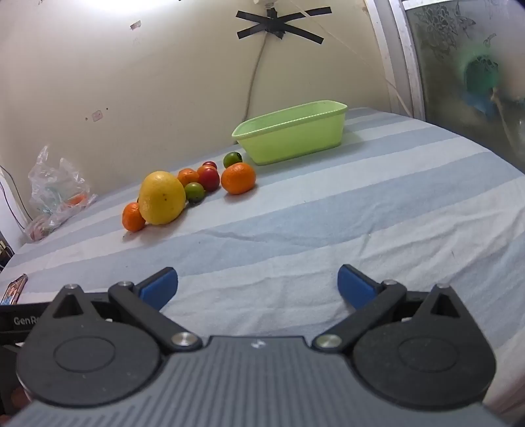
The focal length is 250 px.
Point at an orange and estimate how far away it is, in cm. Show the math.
Location: (238, 180)
Edges: (223, 186), (254, 170)
Span in the image = √((254 - 223)² + (186 - 170)²) = 35 px
True span ≈ 4.2 cm
Distance = focal length × true span / span in the image = 250 × 4.2 / 35 = 30.0 cm
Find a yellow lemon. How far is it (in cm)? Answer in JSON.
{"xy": [161, 194], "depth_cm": 27.2}
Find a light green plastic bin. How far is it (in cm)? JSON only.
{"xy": [303, 129], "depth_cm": 31.3}
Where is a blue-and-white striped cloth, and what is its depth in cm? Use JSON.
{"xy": [412, 203], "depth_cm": 18.0}
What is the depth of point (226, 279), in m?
0.181
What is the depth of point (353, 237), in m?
0.175
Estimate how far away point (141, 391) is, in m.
0.036
